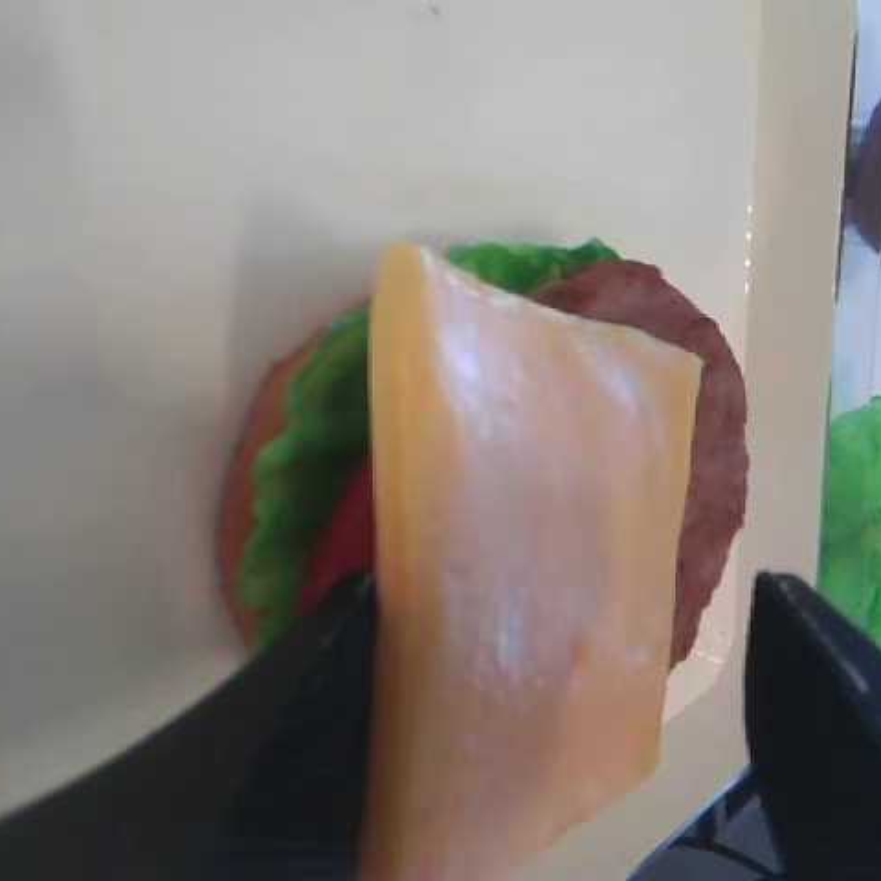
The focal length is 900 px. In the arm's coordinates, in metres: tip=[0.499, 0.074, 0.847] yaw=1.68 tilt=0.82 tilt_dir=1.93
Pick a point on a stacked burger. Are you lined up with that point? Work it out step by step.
Stacked burger: at (711, 450)
Where the gripper would land if it went straight down: (554, 599)
Gap right in the picture ≈ 0.069 m
Gap up in the picture ≈ 0.005 m
Picture right, in the arm's axes = (cos(yaw), sin(yaw)) = (cos(1.68), sin(1.68)) = (-0.109, 0.994)
Picture up, in the arm's axes = (-sin(yaw), cos(yaw)) = (-0.994, -0.109)
Move = gap right · picture right + gap up · picture up = 0.069 · (-0.109, 0.994) + 0.005 · (-0.994, -0.109) = (-0.012, 0.068) m
Target = tip + move = (0.499, 0.074) + (-0.012, 0.068) = (0.487, 0.142) m
Length of the move = √((-0.012)² + 0.068²) = 0.069 m
Lined up (within 0.02 m)? 0.069 ≥ 0.02, so no
